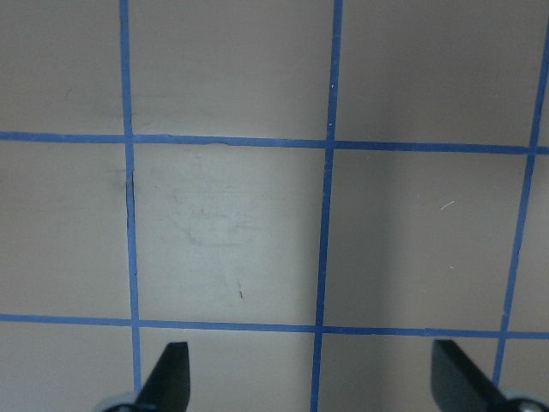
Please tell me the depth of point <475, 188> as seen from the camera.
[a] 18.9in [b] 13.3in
[a]
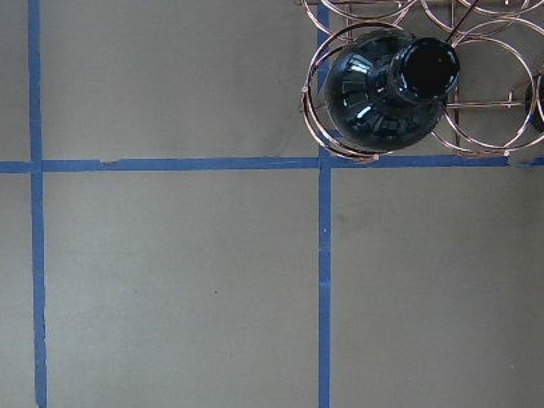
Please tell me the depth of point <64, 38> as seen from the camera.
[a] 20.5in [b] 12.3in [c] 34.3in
[a]
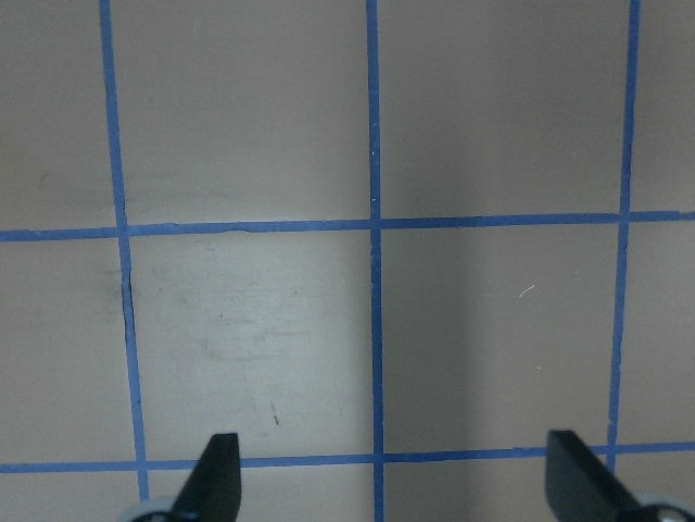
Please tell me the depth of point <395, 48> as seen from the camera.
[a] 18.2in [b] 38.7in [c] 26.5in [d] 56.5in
[a]
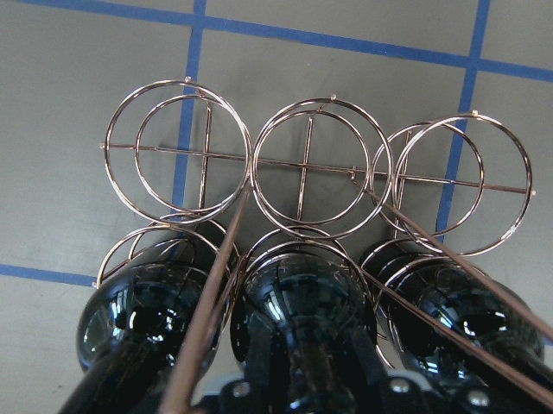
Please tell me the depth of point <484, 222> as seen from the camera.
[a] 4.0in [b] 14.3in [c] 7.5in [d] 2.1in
[b]
